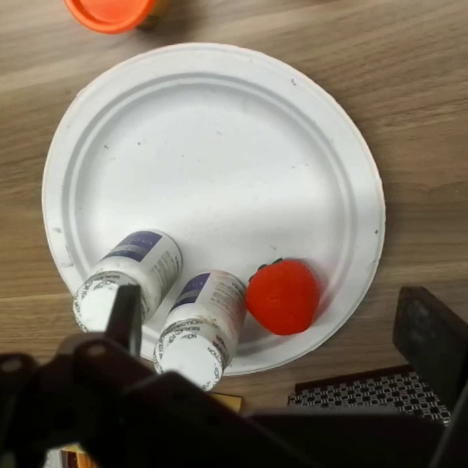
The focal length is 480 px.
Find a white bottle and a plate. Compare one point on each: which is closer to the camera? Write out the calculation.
White bottle: pixel (205, 319), depth ≈ 26.8 cm
Plate: pixel (208, 151), depth ≈ 30.3 cm
Comparison: 26.8 < 30.3
Closer: white bottle
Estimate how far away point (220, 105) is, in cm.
28.9
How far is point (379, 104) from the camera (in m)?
0.271
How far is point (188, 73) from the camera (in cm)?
27.3
